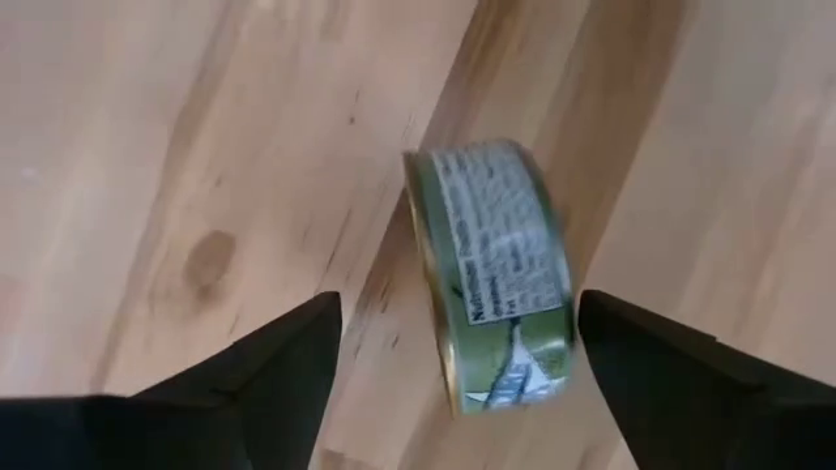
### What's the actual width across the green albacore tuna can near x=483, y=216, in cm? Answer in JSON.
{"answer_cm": 3.3}

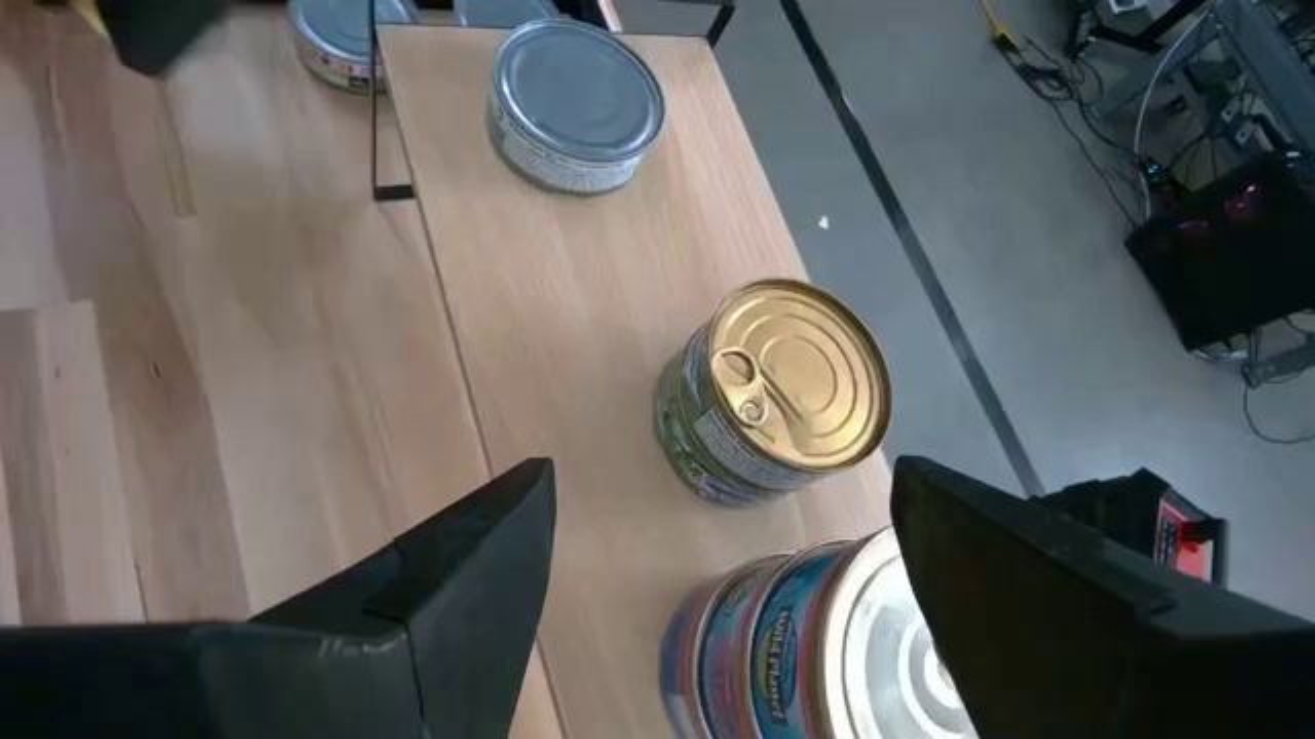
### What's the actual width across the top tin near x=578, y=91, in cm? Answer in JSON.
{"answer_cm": 8.2}

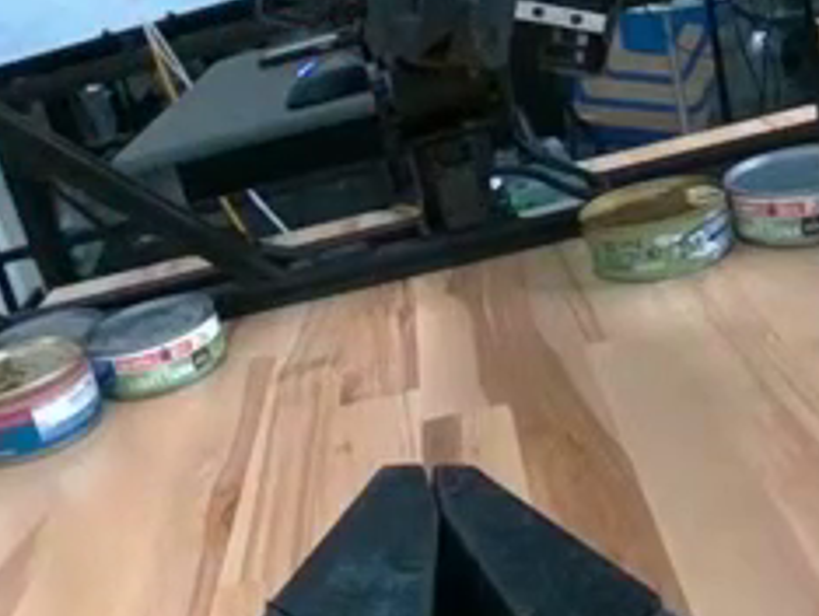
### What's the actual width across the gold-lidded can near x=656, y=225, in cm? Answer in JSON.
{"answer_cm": 8.0}

